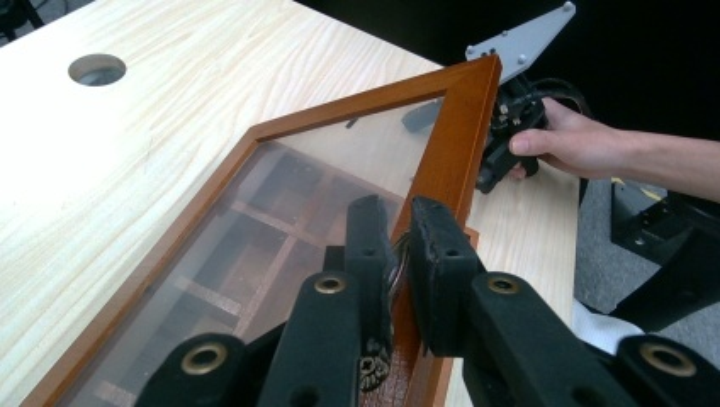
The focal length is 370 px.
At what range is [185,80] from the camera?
0.388 metres

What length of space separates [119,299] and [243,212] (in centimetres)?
9.1

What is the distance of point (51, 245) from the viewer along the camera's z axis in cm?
26.9

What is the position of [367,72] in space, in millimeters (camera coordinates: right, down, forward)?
(9, -166, 463)

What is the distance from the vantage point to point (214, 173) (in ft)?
0.949

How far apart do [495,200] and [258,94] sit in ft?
0.916

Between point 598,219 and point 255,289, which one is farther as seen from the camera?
point 598,219

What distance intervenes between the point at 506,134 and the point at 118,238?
13.05 inches

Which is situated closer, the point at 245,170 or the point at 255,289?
the point at 255,289

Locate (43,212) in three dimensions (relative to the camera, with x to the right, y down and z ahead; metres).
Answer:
(-0.243, 0.007, 0.280)

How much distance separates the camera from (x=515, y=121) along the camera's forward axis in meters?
0.316

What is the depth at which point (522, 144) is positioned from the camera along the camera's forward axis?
31.1 cm

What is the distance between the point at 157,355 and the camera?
7.96 inches

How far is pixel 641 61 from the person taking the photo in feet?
1.614

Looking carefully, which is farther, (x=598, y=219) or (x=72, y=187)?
(x=598, y=219)

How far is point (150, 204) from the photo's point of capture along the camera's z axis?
11.95 inches

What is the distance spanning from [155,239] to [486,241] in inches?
11.55
